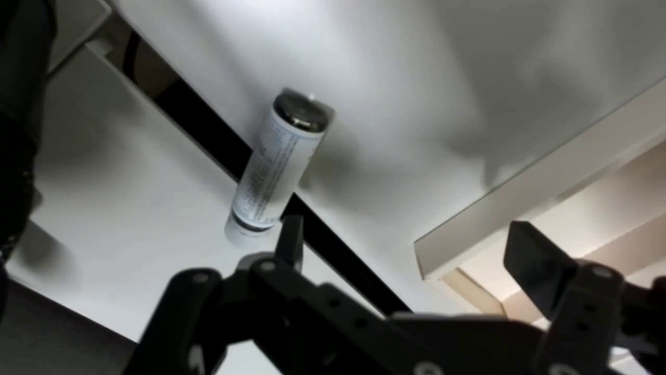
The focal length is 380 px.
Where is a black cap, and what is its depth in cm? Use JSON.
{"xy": [301, 112], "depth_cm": 15.6}
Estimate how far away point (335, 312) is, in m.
0.09
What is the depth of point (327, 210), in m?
0.20
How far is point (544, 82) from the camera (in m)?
0.16
